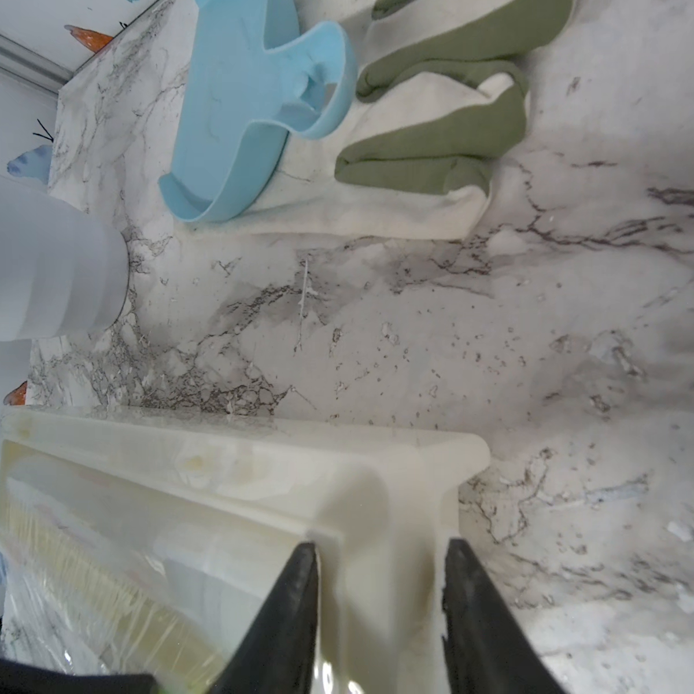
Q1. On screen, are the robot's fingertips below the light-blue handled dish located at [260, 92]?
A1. Yes.

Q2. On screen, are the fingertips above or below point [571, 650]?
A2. In the picture, the fingertips are above point [571, 650].

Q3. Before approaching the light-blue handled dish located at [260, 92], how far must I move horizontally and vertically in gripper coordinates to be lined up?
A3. To line the gripper up with the light-blue handled dish located at [260, 92] in its own frame, it should move 6.6 cm to the left and 10.9 cm up.

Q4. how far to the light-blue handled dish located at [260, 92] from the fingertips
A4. The light-blue handled dish located at [260, 92] sits 23.1 cm from the gripper's fingertips.

